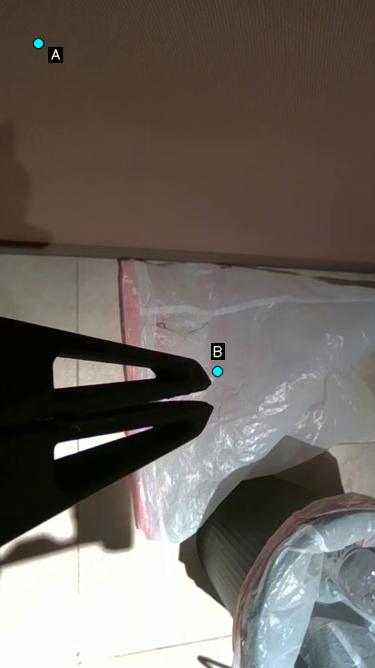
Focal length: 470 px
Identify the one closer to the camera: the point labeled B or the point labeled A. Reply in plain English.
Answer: Pretty sure it's the point labeled A.
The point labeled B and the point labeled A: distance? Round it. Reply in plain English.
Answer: Around 51 cm, point to point.
